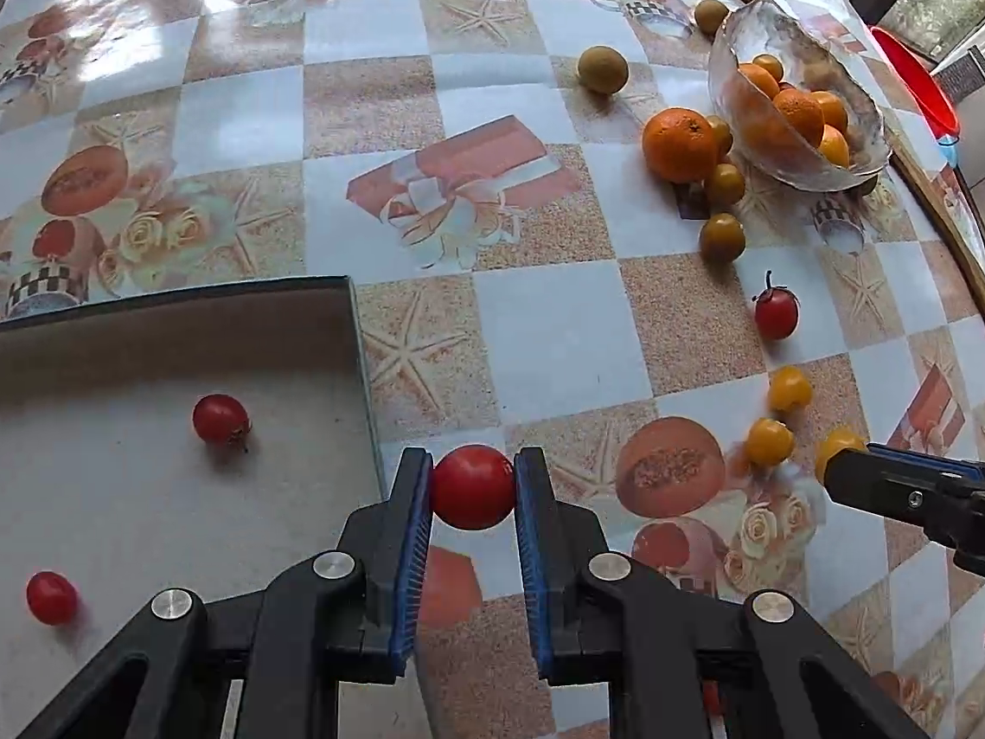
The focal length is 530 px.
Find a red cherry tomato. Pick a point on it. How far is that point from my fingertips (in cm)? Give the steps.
Where the fingertips would meet: at (473, 465), depth: about 13.1 cm
Red cherry tomato: at (470, 483), depth: about 11.2 cm
Ahead = object depth - fingertip depth = 11.2 - 13.1 = -1.9 cm
Right of the fingertips: about 0.0 cm
Down from the fingertips: about -0.1 cm
Total distance = sqrt(ahead^2 + right^2 + down^2) = sqrt((-1.9)^2 + 0.0^2 + (-0.1)^2) = 1.9 cm
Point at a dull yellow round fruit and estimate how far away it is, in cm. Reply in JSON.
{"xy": [600, 65], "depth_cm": 24.6}
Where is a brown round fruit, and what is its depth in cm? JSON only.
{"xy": [720, 237], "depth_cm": 22.5}
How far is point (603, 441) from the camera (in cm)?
20.3
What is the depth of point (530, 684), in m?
0.168
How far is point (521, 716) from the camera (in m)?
0.163
